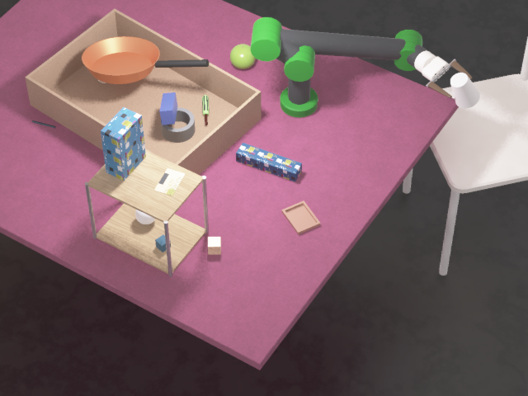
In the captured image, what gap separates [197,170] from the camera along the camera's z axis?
4052 millimetres

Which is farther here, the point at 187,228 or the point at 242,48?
the point at 242,48

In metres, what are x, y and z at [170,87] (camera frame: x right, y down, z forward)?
(-0.294, -0.349, 4.311)

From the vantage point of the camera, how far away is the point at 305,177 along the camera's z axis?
4065 millimetres

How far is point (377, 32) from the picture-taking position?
5.420 m

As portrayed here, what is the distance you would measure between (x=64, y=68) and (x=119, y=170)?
707mm

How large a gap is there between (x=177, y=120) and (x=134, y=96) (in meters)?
0.175

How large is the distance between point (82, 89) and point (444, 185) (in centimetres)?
138.2

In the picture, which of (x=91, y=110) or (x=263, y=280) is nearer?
(x=263, y=280)

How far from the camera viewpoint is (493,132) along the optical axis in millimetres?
4431

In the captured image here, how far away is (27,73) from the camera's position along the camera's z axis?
4357 mm

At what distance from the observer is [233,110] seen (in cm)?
424.2

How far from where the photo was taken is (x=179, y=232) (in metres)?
3.920

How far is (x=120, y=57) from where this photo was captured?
4.290 meters

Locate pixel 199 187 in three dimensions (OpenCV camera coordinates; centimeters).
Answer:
(-19.1, -3.0, 404.1)

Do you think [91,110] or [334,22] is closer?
[91,110]

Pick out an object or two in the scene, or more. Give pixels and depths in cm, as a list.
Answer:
- cup (464, 91): 411.0 cm
- box (123, 143): 365.3 cm

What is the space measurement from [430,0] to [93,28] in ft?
5.705
